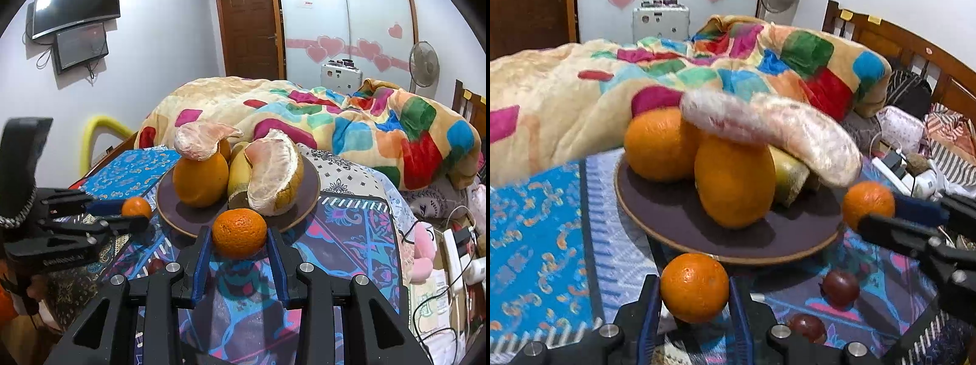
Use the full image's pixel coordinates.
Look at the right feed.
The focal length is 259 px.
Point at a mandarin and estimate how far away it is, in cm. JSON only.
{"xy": [695, 287], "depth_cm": 10.7}
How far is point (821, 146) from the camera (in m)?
0.17
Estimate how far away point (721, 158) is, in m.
0.14
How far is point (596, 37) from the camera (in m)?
1.43
